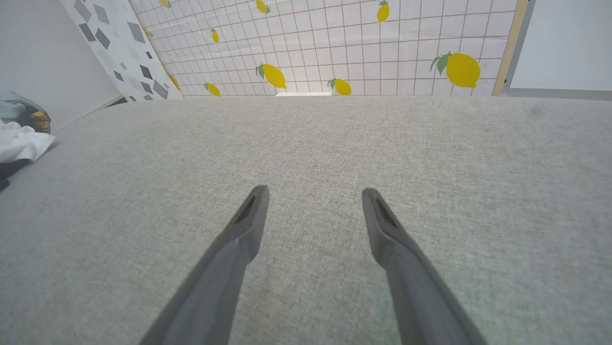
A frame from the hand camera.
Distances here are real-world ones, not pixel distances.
The direct distance between the point at (553, 86) and the point at (493, 200) works out to 92 centimetres.
Going straight from the point at (550, 138) to the point at (344, 141) covers 14 centimetres.
In this photo, of the point at (553, 86) and the point at (550, 138), the one closer to the camera is the point at (550, 138).
The vector from the point at (429, 60) to the point at (566, 254) has a length of 67 centimetres.
Of the pair the point at (493, 200) and the point at (429, 60), the one farther out is the point at (429, 60).
The photo places the point at (386, 134) at a depth of 19 centimetres.
Out of the point at (344, 141) and the point at (566, 254), the one further from the camera is the point at (344, 141).
